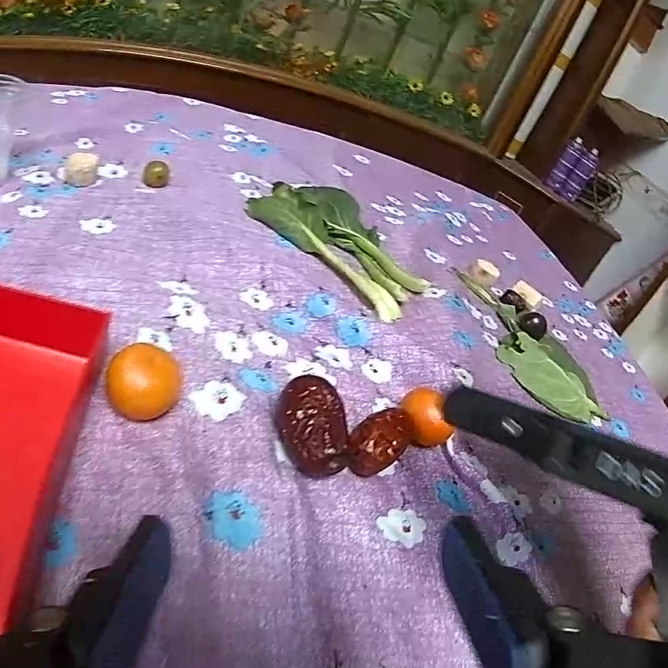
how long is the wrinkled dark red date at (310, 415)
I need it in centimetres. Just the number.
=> 4.9
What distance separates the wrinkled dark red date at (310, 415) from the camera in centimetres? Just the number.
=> 21.8
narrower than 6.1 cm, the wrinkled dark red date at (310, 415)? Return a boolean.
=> true
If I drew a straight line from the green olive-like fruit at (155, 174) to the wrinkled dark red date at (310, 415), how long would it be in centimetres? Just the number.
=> 27.5
